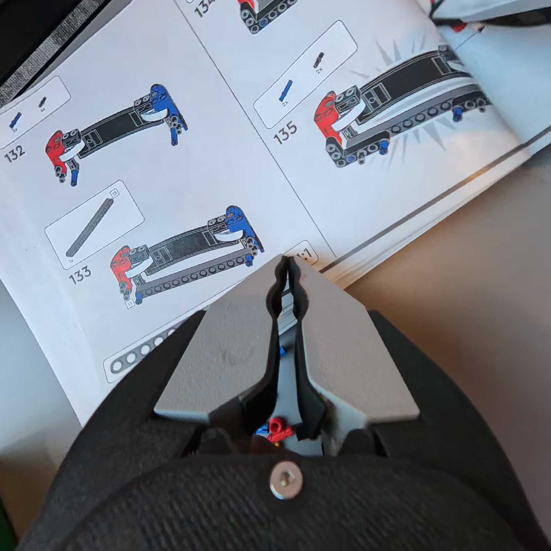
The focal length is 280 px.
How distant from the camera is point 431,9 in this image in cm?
14.3

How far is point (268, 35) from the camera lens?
0.148 metres

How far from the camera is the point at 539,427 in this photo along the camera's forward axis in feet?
0.421

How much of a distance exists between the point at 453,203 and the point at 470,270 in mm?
39

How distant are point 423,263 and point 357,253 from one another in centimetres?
3.7

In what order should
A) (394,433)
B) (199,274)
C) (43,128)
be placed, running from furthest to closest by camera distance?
1. (43,128)
2. (199,274)
3. (394,433)

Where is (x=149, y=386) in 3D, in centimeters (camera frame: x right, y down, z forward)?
(-3.2, 2.8, 7.1)

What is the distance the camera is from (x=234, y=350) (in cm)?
8.1

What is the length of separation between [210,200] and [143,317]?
7.4 cm

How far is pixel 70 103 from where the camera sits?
0.179 metres

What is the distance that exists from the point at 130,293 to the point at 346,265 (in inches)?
4.75

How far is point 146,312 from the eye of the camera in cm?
15.6

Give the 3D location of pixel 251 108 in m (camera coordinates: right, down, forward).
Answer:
(-0.012, -0.089, 0.154)

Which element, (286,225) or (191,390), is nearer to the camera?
(191,390)

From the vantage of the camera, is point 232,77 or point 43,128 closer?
point 232,77

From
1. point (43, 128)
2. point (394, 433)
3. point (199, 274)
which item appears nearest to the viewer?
point (394, 433)

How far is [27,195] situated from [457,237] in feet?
0.831

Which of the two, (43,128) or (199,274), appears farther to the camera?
(43,128)

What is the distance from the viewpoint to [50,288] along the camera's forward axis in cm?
17.5

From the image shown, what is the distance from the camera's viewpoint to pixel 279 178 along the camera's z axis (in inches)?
5.94

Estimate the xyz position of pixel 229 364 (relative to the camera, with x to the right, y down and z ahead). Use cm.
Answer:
(-1.2, 2.5, 7.6)

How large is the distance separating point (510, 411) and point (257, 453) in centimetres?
13.2

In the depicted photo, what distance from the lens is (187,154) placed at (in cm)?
16.1
